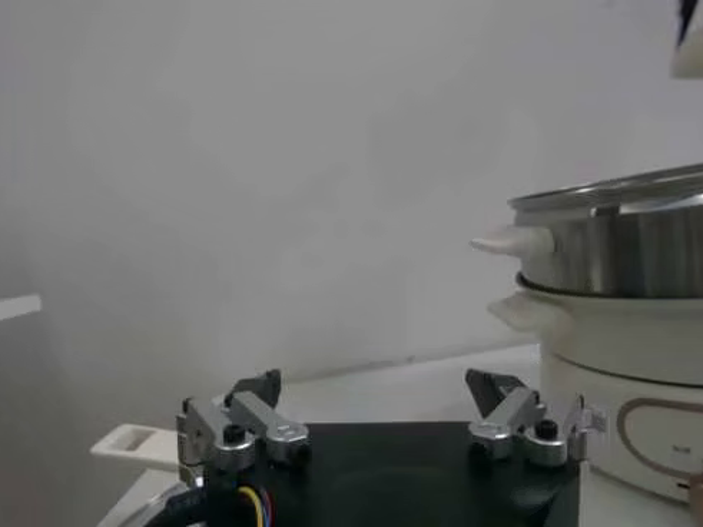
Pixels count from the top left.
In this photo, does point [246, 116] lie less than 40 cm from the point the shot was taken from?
no
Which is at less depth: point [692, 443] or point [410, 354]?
point [692, 443]
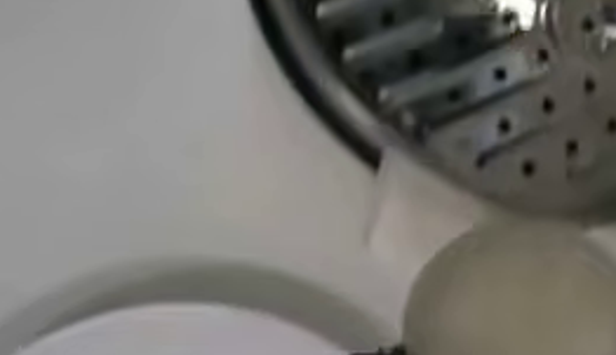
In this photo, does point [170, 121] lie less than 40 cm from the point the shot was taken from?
no
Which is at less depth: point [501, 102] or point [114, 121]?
point [501, 102]
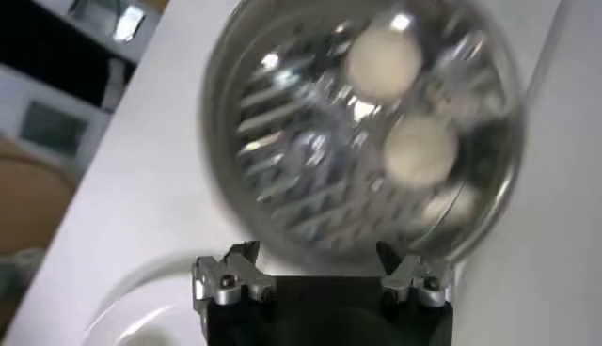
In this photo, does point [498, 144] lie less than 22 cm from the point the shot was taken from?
no
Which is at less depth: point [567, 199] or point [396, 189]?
point [396, 189]
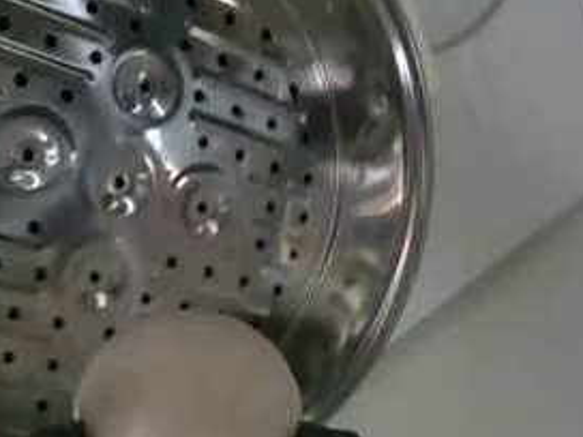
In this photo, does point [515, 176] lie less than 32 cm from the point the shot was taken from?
no
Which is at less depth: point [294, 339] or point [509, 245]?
point [294, 339]
